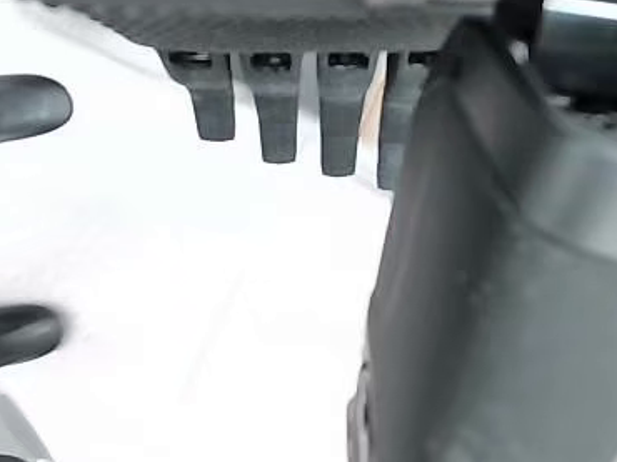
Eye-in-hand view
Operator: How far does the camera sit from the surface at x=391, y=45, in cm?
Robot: 8.1 cm
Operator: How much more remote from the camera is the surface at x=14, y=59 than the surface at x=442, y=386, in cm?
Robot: 45.2 cm
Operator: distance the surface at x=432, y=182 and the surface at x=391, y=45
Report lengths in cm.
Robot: 3.1 cm
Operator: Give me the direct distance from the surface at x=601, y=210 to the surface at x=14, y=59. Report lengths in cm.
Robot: 60.0 cm
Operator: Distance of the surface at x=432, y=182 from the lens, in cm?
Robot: 6.2 cm
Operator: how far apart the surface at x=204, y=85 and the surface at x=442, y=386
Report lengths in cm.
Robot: 9.5 cm
